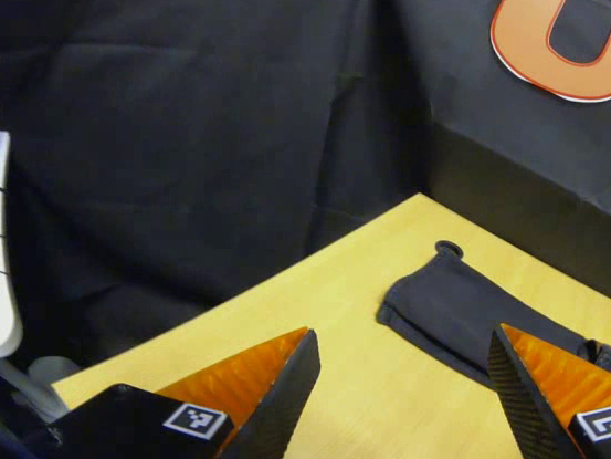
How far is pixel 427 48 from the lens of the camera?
54.7 cm

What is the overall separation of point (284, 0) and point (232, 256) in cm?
64.9

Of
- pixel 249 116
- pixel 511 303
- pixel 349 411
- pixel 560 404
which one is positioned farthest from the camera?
pixel 249 116

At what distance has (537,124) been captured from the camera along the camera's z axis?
471 mm

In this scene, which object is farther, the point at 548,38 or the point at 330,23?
the point at 330,23

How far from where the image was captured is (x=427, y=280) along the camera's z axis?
1.595ft

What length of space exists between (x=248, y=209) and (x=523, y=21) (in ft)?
2.332

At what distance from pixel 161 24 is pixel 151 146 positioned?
26.6 cm

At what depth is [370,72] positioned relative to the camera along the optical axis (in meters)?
0.649

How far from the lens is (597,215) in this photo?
45.2 centimetres

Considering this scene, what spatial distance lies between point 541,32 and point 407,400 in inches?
25.91

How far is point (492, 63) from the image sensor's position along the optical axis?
1.580ft

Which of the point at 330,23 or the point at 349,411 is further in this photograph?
the point at 330,23

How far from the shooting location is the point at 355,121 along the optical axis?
0.718 metres

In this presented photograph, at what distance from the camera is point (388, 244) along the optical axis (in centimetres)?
58.8

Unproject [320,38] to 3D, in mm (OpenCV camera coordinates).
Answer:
(5, -417, 600)

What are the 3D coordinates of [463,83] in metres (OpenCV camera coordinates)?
(0.269, -0.297, 0.532)
